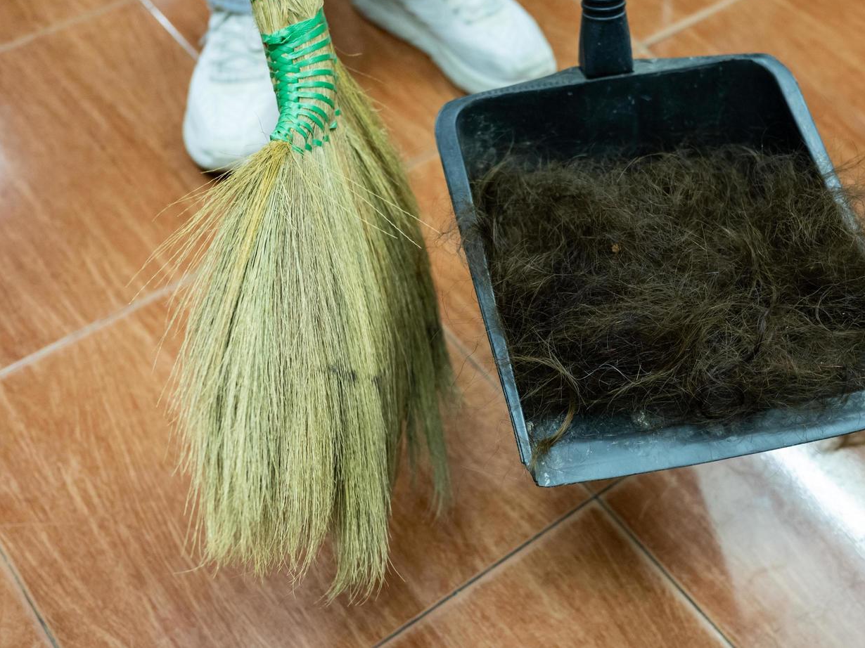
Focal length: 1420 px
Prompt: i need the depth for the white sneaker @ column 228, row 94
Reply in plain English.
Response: Looks like 114.0 cm.

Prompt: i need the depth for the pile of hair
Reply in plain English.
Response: Looks like 86.2 cm.

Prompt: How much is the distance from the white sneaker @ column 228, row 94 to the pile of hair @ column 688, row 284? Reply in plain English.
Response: Approximately 46.5 cm.

